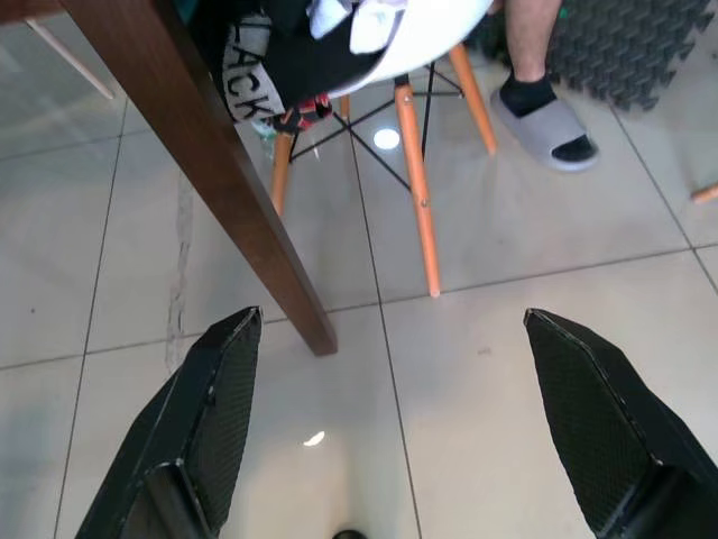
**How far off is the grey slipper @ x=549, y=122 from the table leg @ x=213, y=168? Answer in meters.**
Roughly 0.810 meters.

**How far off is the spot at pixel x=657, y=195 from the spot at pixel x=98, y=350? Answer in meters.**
Roughly 1.088 meters.

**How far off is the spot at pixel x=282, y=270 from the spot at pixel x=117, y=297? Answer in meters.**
Roughly 0.560 meters.

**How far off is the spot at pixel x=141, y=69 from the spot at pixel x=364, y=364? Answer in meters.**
Roughly 0.606 meters.

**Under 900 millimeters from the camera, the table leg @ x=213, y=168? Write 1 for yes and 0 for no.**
1

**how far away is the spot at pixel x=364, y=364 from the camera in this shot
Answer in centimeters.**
Roughly 78.0 centimeters.

